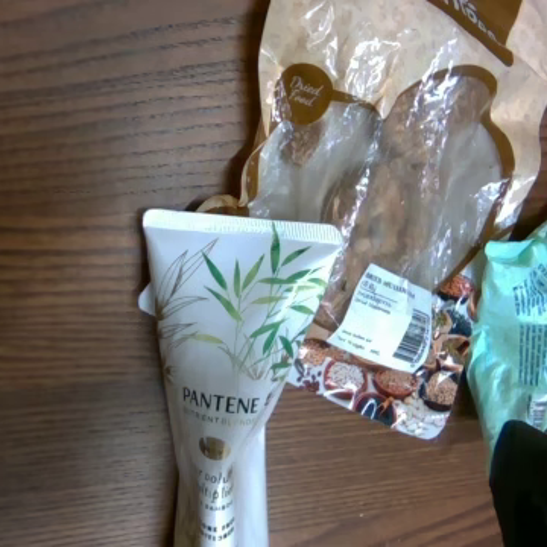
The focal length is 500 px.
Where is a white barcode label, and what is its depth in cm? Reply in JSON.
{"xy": [382, 333], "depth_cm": 21.8}
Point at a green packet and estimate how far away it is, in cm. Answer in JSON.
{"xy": [531, 369], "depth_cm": 24.0}
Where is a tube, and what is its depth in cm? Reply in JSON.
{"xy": [240, 268], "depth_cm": 20.0}
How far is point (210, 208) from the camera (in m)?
0.209
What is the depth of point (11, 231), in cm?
20.3
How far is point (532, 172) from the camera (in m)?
0.238
